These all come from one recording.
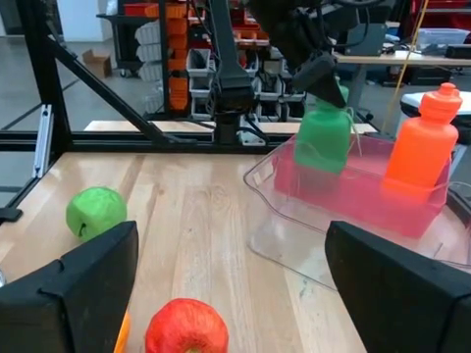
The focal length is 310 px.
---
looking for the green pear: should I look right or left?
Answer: Left
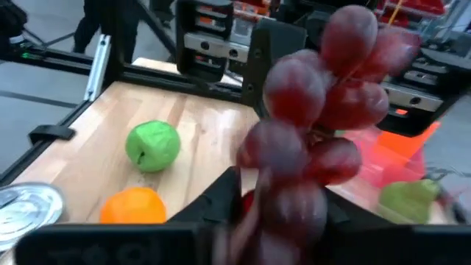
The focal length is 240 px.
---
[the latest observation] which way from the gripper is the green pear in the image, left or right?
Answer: Right
